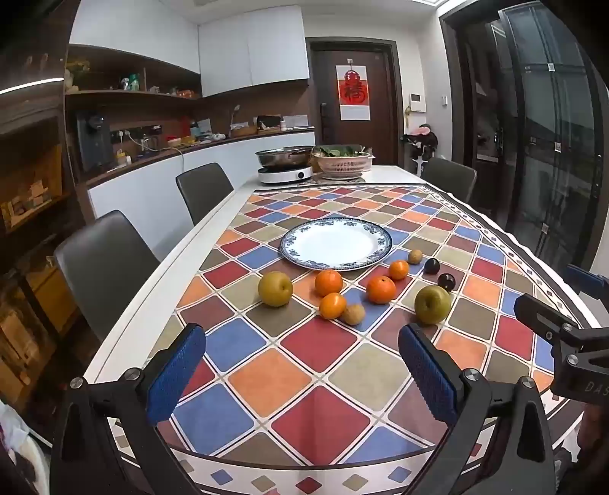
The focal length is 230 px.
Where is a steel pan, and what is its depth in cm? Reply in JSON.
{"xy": [285, 158], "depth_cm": 90.0}
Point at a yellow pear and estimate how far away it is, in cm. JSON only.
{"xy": [275, 288], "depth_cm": 30.0}
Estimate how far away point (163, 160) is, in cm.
109.7
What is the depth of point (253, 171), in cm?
206.1
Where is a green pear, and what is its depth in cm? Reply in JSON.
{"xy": [432, 305], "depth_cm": 24.2}
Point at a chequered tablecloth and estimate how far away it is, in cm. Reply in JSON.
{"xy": [316, 342], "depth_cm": 26.3}
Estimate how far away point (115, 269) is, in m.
0.622
